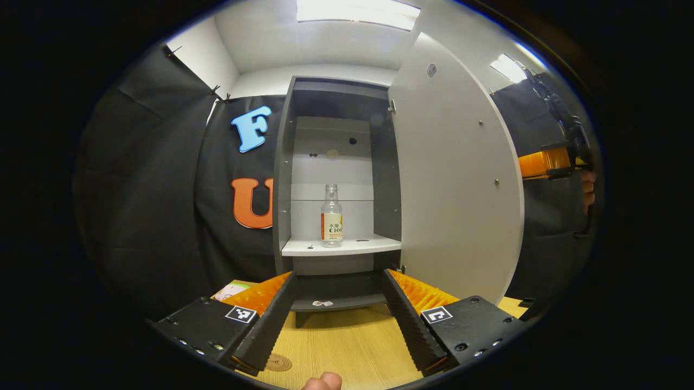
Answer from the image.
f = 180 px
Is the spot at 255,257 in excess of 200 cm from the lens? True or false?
false

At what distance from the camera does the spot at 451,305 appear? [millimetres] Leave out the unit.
68

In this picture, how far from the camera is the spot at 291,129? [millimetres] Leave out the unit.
554

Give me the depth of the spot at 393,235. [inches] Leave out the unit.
20.5

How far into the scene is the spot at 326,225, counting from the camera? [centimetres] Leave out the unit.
45.9

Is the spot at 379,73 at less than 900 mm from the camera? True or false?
false

